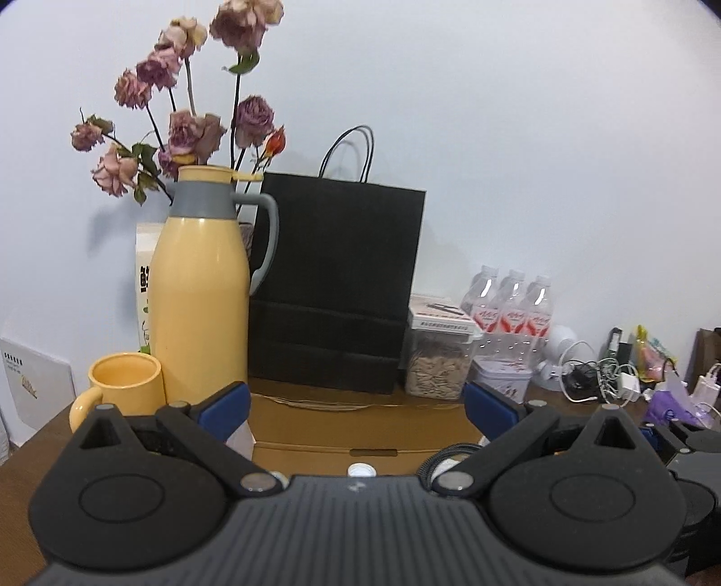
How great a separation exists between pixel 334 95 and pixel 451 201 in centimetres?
30.0

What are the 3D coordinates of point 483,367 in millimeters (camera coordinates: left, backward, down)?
(-214, -542, 114)

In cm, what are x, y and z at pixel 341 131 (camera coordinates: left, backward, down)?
(3.1, -56.3, -31.0)

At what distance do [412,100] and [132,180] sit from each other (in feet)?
1.65

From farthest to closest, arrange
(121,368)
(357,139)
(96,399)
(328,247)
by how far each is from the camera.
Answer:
1. (357,139)
2. (328,247)
3. (121,368)
4. (96,399)

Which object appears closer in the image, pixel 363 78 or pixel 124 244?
pixel 363 78

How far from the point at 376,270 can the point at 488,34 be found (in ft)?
1.91

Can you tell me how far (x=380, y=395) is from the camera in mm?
539

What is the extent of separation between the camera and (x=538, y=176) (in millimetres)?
588

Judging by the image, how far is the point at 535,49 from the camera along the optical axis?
0.52 m

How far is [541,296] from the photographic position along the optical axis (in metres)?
0.61

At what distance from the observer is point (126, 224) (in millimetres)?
583

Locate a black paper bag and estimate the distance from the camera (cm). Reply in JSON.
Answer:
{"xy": [338, 289], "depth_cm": 51.6}

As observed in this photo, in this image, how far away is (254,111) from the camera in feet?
1.26

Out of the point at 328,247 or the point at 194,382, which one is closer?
the point at 194,382

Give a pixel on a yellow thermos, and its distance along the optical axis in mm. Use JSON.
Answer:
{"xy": [198, 289], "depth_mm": 358}

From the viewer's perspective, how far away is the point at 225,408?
0.372 feet

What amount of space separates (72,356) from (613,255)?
1.39 meters

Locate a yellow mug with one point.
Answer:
[124, 383]

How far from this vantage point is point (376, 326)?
52.2 centimetres
